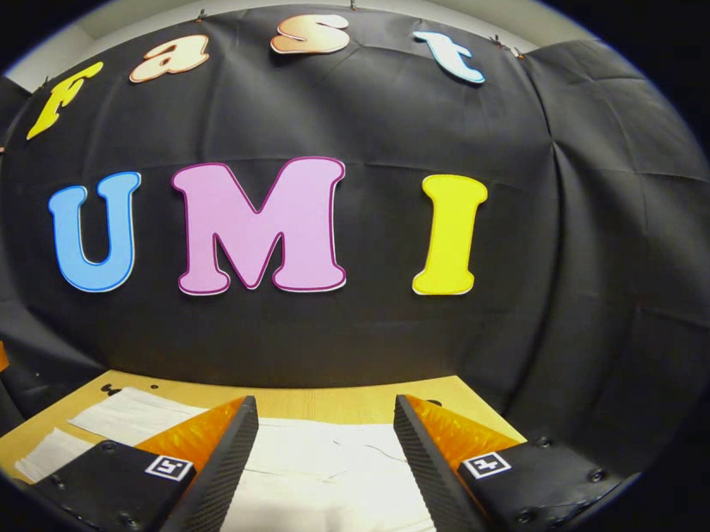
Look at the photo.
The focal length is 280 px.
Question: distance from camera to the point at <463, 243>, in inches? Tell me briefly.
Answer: 24.1 in or so.

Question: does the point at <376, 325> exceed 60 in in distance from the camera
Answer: nope

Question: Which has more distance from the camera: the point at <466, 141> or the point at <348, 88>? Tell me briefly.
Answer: The point at <466, 141>, by depth.

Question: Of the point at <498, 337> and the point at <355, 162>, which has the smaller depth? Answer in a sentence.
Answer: The nearer one is the point at <355, 162>.

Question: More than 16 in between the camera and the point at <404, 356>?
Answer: yep

